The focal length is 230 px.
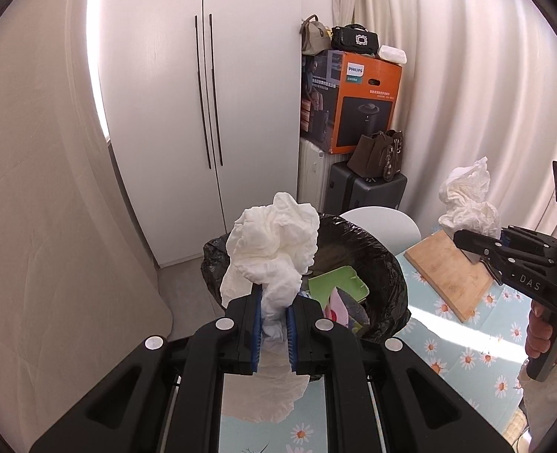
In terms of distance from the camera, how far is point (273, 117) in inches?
43.46

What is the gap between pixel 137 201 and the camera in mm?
1038

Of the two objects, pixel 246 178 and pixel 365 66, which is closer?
pixel 365 66

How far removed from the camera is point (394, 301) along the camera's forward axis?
0.24 m

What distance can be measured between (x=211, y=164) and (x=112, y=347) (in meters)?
0.96

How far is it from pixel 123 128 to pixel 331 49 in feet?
3.37

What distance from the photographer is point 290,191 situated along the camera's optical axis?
146.2 cm

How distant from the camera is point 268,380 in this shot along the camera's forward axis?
97mm

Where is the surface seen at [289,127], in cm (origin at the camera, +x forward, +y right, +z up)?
(118.2, 6.5, 55.0)

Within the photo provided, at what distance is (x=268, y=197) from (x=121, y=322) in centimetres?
108.3

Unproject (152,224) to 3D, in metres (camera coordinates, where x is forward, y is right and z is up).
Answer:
(1.165, -0.715, 0.009)

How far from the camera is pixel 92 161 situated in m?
0.59

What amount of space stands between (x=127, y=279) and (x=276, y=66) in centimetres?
116.0

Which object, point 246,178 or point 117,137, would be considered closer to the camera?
point 117,137

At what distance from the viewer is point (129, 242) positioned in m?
0.89

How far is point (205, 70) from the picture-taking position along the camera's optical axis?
809 millimetres

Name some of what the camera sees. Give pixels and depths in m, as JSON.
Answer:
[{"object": "black trash bag", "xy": [391, 272], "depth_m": 0.280}, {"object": "wooden board", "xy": [447, 275], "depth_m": 0.461}, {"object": "big white tissue wad", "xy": [273, 253], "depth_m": 0.108}, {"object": "daisy tabletop", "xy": [447, 357], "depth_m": 0.315}]
